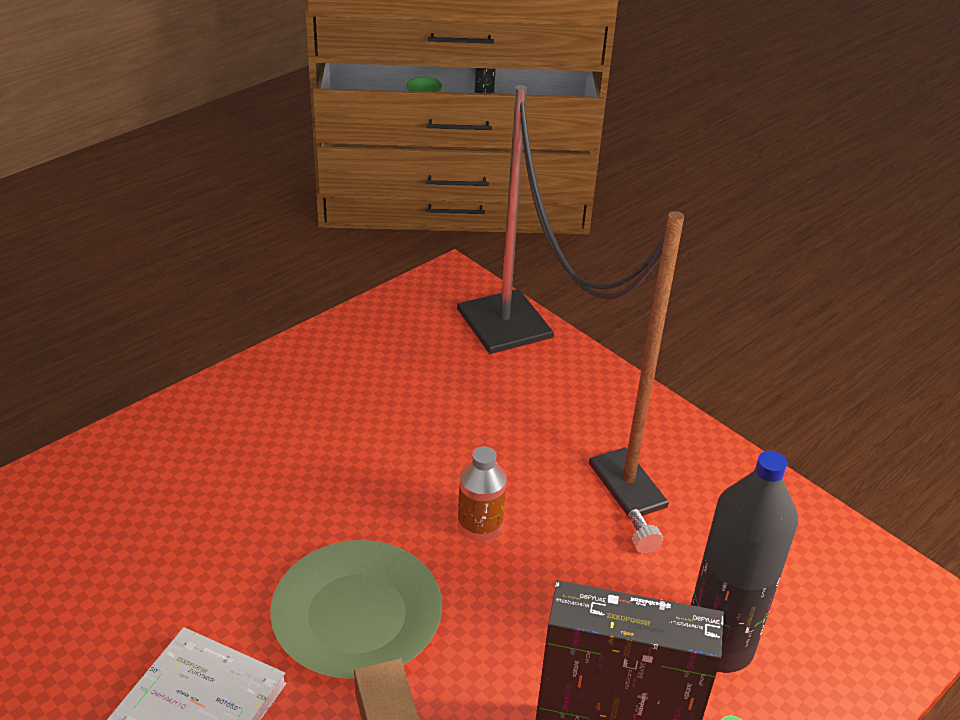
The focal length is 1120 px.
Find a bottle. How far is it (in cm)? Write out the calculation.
Pixel: (747, 557)
Edge pixels: (705, 547), (781, 573)
Span in the image = √((781 − 705)² + (573 − 547)²) = 80 px
Physical span ≈ 8.5 cm
Distance from the camera = focal length × physical span ÷ span in the image = 1120 × 8.5 ÷ 80 = 119.0 cm
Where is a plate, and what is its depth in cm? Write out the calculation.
Pixel: (355, 607)
Edge pixels: (273, 630), (437, 584)
Span in the image = √((437 − 273)² + (630 − 584)²) = 170 px
Physical span ≈ 20.7 cm
Distance from the camera = focal length × physical span ÷ span in the image = 1120 × 20.7 ÷ 170 = 136.4 cm
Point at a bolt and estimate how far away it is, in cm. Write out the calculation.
Pixel: (644, 534)
Edge pixels: (633, 510), (653, 550)
Span in the image = √((653 − 633)² + (550 − 510)²) = 45 px
Physical span ≈ 6.0 cm
Distance from the camera = focal length × physical span ÷ span in the image = 1120 × 6.0 ÷ 45 = 149.3 cm
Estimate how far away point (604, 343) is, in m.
2.81
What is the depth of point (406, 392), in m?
1.69
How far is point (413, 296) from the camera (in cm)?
187.2
